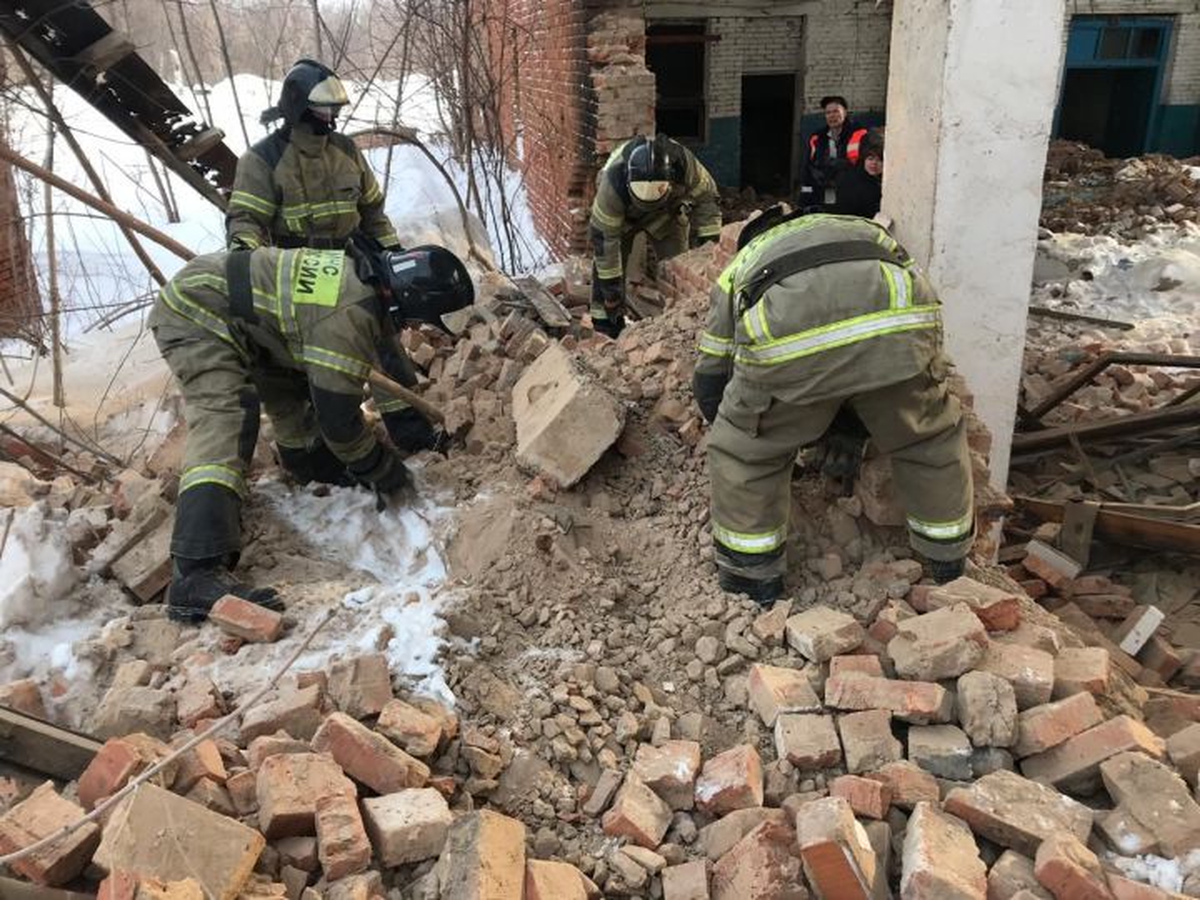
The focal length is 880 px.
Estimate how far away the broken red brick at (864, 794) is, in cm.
217.0
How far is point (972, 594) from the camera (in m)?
2.779
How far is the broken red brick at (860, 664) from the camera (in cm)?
256.6
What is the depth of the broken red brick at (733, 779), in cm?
228.7
